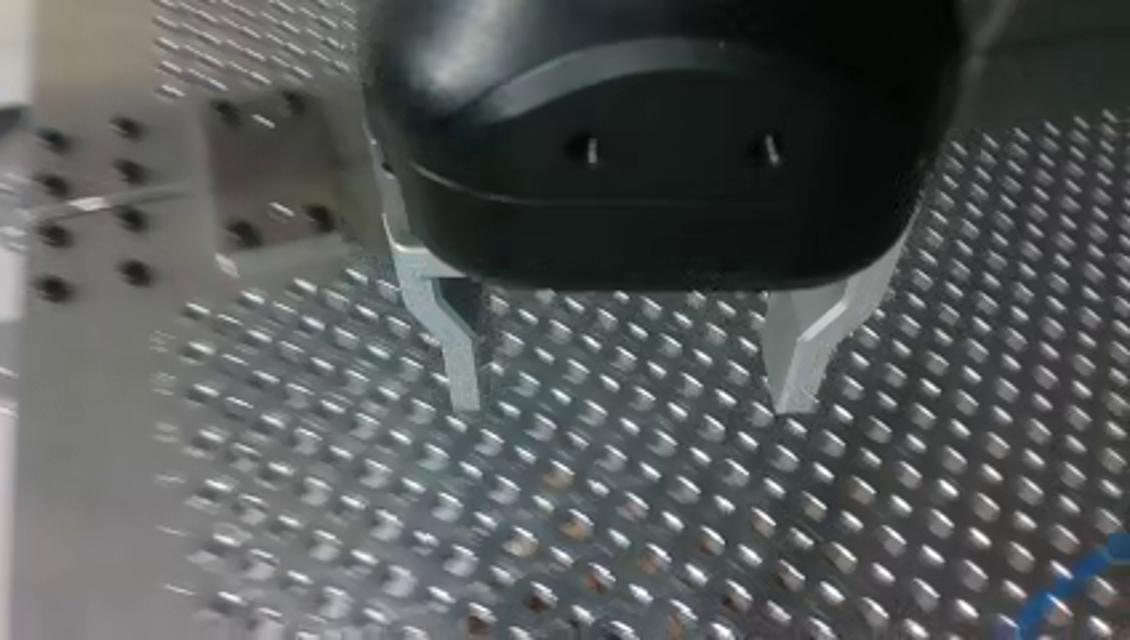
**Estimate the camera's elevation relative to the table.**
255 mm

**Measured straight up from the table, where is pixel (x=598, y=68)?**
212 mm

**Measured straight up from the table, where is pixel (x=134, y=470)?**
0 mm

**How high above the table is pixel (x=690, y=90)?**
211 mm

